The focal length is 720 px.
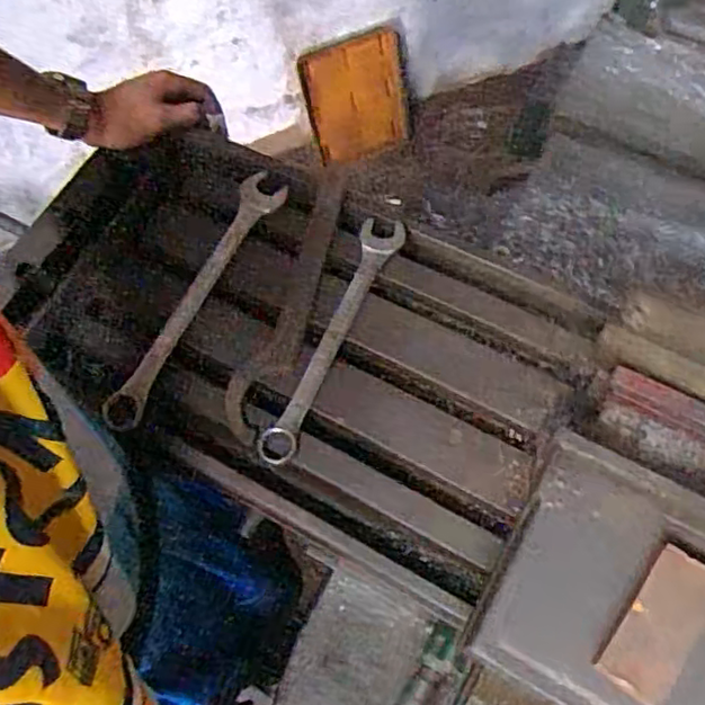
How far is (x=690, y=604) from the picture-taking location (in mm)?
356

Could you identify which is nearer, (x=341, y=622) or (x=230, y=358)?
(x=230, y=358)

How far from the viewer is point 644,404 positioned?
0.45m

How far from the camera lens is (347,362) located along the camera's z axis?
55.8 cm

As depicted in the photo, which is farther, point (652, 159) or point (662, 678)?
point (652, 159)

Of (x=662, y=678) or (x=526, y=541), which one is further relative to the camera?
(x=526, y=541)

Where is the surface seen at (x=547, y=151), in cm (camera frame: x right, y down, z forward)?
(21.6, -22.2, 79.4)

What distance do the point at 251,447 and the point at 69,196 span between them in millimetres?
304

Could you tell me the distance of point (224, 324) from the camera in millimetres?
571

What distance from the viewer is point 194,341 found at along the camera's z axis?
56.4 cm

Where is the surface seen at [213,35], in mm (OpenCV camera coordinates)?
(-276, -630, 1426)

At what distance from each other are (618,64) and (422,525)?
1.611ft

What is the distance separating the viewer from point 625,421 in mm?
455

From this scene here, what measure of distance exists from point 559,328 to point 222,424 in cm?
26.7

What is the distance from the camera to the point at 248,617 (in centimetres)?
60.6

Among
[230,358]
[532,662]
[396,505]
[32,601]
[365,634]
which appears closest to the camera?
[32,601]

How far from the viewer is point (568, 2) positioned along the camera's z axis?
1.60 m

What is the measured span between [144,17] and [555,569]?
4.338 ft

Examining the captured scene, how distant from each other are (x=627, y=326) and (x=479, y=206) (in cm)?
41.1

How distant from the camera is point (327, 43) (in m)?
1.51

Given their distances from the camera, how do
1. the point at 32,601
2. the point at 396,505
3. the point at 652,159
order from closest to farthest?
the point at 32,601 → the point at 396,505 → the point at 652,159

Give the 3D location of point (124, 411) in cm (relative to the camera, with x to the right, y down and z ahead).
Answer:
(-16.9, 4.4, 53.3)

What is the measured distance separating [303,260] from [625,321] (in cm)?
26.8
